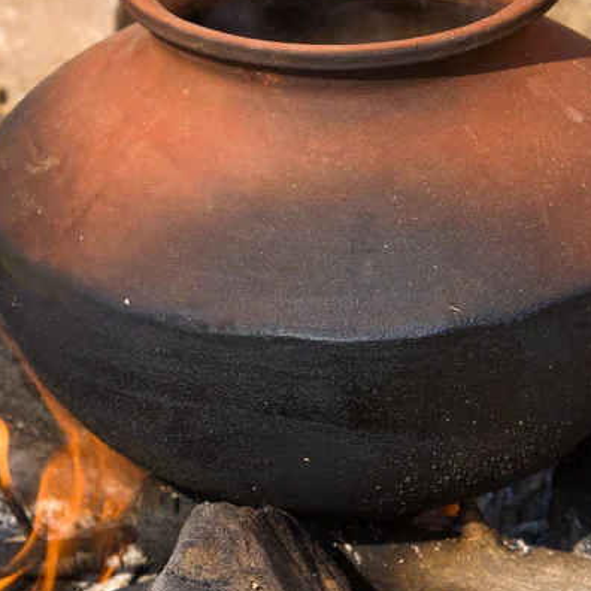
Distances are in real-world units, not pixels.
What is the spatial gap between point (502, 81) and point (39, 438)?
146 cm

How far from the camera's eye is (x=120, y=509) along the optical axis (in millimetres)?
2688

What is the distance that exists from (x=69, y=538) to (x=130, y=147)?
39.0 inches

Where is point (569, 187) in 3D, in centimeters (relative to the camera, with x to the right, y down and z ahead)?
(44, -17, 187)

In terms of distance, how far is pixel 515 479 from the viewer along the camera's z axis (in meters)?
2.13

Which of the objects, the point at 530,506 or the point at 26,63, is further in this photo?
the point at 26,63

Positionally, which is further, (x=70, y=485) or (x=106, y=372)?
(x=70, y=485)

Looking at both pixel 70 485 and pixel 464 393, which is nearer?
pixel 464 393

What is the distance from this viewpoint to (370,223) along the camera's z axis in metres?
1.78

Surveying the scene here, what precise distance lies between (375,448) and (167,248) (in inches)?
17.5

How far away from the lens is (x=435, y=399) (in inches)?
70.6

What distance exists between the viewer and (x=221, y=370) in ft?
5.83

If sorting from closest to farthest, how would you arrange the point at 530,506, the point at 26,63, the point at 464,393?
1. the point at 464,393
2. the point at 530,506
3. the point at 26,63

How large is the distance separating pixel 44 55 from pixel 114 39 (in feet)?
7.54

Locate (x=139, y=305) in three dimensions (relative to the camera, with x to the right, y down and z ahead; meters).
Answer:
(-0.23, 0.01, 1.80)

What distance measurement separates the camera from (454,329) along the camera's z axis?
68.1 inches

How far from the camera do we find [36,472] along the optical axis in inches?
111

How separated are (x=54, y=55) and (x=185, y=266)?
2.85 meters

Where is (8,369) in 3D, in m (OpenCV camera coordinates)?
(-0.66, 0.17, 2.78)

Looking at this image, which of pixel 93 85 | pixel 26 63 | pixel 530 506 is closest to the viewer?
pixel 93 85

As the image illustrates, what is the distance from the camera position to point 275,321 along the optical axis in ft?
5.67

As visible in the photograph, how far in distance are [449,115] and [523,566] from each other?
0.89m

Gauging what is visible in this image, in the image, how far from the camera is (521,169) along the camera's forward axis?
6.11 ft
